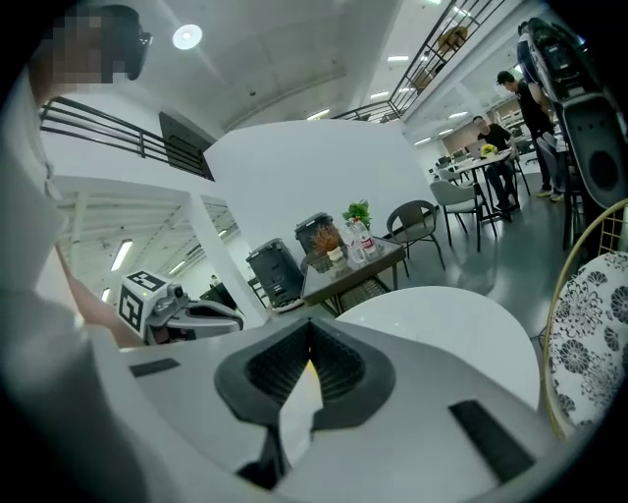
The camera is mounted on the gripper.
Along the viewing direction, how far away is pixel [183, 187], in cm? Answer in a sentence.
Pixel [183, 187] sits 172.1 centimeters from the camera.
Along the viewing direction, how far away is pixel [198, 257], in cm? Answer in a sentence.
Pixel [198, 257] sits 451.9 centimeters from the camera.
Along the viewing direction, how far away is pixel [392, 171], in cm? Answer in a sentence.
Pixel [392, 171] sits 250.1 centimeters from the camera.
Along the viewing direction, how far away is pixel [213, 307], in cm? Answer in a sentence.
Pixel [213, 307] sits 21.6 centimeters from the camera.
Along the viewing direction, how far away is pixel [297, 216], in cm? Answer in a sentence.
Pixel [297, 216] sits 265.0 centimeters from the camera.
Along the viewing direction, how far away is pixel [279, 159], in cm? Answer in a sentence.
Pixel [279, 159] sits 254.4 centimeters from the camera.
